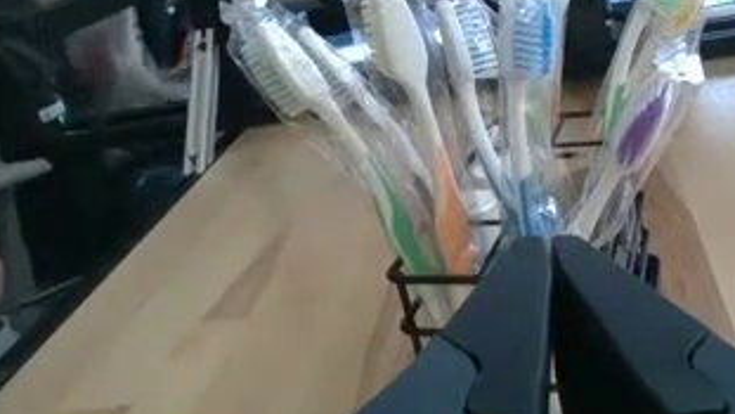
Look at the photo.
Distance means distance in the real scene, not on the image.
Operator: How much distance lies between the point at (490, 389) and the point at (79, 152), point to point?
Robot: 91.7 centimetres
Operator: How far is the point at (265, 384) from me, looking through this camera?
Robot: 39.9 centimetres
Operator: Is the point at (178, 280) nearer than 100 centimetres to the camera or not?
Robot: yes
